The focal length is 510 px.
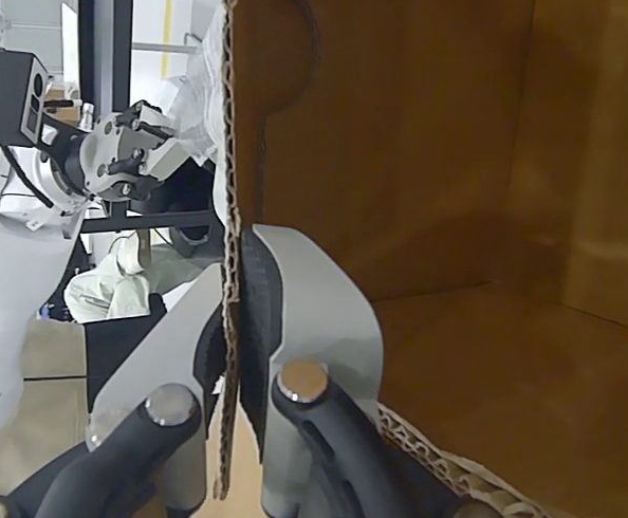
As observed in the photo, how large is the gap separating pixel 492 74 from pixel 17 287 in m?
0.509

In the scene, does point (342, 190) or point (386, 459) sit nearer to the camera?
point (386, 459)

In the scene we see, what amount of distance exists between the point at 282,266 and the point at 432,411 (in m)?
0.108

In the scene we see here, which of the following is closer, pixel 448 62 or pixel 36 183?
pixel 448 62

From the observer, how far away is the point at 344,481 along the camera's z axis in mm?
73

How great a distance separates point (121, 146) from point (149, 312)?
1030mm

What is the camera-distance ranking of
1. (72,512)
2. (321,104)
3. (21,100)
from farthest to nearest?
(21,100) > (321,104) > (72,512)

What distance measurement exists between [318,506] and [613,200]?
0.204 metres

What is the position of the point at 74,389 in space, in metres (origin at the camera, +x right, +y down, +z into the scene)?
(-0.434, 0.246, 0.881)

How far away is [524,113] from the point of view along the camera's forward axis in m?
0.250

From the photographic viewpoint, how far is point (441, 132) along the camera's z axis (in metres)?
0.224

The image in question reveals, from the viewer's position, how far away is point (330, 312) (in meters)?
0.092

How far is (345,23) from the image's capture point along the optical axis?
178 mm

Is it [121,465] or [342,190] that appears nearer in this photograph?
[121,465]

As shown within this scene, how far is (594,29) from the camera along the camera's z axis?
219 mm

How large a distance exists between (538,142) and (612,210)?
0.146 feet

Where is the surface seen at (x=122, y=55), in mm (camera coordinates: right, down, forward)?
(-278, -284, 693)

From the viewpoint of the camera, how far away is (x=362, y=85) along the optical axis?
19.0cm

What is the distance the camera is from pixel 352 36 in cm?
18.1

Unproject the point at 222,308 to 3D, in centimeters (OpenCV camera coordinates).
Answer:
(-2.0, 1.2, 10.7)

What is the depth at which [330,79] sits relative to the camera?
0.181 metres

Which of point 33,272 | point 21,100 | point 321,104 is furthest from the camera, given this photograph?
point 33,272
